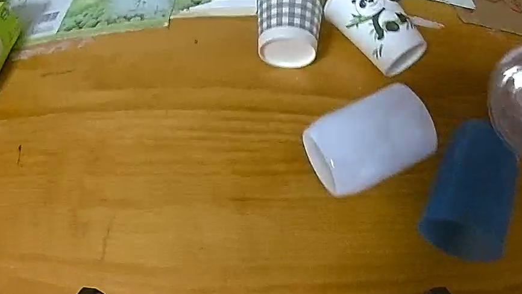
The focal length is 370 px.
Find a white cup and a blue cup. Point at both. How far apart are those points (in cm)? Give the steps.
White cup: at (372, 147), depth ≈ 25.4 cm
Blue cup: at (471, 192), depth ≈ 23.0 cm
Gap across the image ≈ 7.6 cm
Depth gap = 25.4 − 23.0 = 2.4 cm
Distance = √(gap across the image² + depth gap²) = √(7.6² + 2.4²) = 8.0 cm
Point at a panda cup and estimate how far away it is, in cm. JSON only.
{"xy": [378, 23], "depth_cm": 29.1}
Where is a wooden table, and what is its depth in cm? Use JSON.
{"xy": [200, 204], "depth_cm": 29.6}
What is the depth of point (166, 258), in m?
0.282
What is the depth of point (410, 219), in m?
0.283
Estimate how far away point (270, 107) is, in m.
0.324
